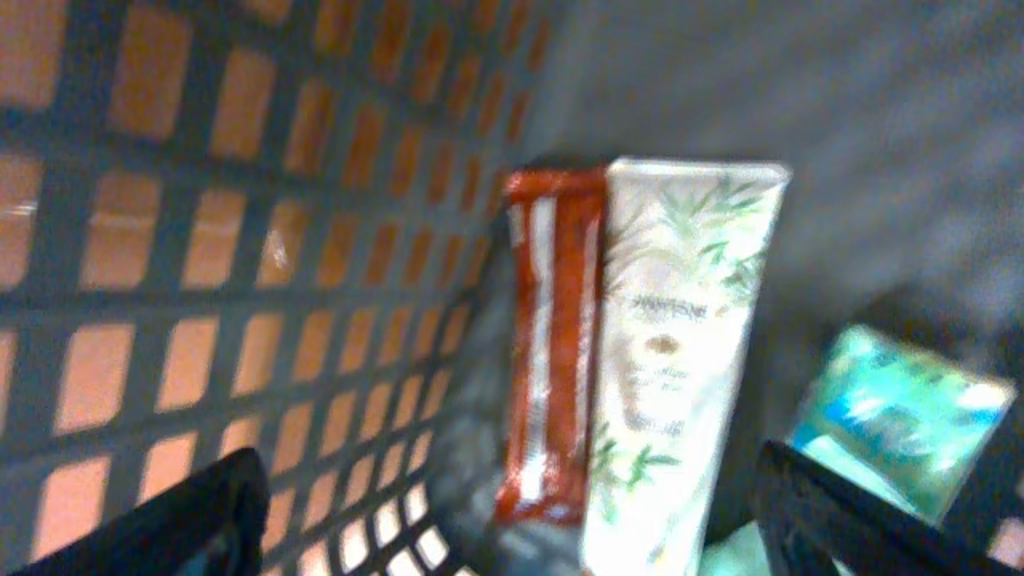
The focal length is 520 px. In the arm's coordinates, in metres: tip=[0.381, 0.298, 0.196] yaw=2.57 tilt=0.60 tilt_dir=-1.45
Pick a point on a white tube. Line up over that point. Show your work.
White tube: pixel (672, 352)
Going straight down, the gripper lands at: (642, 367)
Error right in the picture ≈ 0.013 m
Error up in the picture ≈ 0.006 m
Picture right, in the arm's axes = (cos(yaw), sin(yaw)) = (cos(2.57), sin(2.57)) = (-0.841, 0.541)
Picture up, in the arm's axes = (-sin(yaw), cos(yaw)) = (-0.541, -0.841)
Move = error right * picture right + error up * picture up = 0.013 * (-0.841, 0.541) + 0.006 * (-0.541, -0.841) = (-0.014, 0.002) m
Goal = tip + move = (0.381, 0.298) + (-0.014, 0.002) = (0.367, 0.300) m
Distance to move = sqrt((-0.014)^2 + 0.002^2) = 0.014 m
Lined up before moving (within 0.02 m)? 0.014 < 0.02, so yes
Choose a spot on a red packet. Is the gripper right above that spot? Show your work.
Red packet: pixel (552, 336)
Going straight down, the gripper lands at: (642, 367)
Error right in the picture ≈ -0.043 m
Error up in the picture ≈ 0.010 m
Picture right, in the arm's axes = (cos(yaw), sin(yaw)) = (cos(2.57), sin(2.57)) = (-0.841, 0.541)
Picture up, in the arm's axes = (-sin(yaw), cos(yaw)) = (-0.541, -0.841)
Move = error right * picture right + error up * picture up = -0.043 * (-0.841, 0.541) + 0.010 * (-0.541, -0.841) = (0.031, -0.032) m
Goal = tip + move = (0.381, 0.298) + (0.031, -0.032) = (0.412, 0.266) m
Distance to move = sqrt(0.031^2 + (-0.032)^2) = 0.045 m
Lined up (within 0.02 m)? 0.045 >= 0.02, so no
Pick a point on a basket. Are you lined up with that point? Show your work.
Basket: pixel (240, 240)
Going straight down, the gripper lands at: (642, 367)
Error right in the picture ≈ -0.094 m
Error up in the picture ≈ 0.046 m
Picture right, in the arm's axes = (cos(yaw), sin(yaw)) = (cos(2.57), sin(2.57)) = (-0.841, 0.541)
Picture up, in the arm's axes = (-sin(yaw), cos(yaw)) = (-0.541, -0.841)
Move = error right * picture right + error up * picture up = -0.094 * (-0.841, 0.541) + 0.046 * (-0.541, -0.841) = (0.054, -0.090) m
Goal = tip + move = (0.381, 0.298) + (0.054, -0.090) = (0.435, 0.208) m
Distance to move = sqrt(0.054^2 + (-0.090)^2) = 0.105 m
Lined up (within 0.02 m)? 0.105 >= 0.02, so no
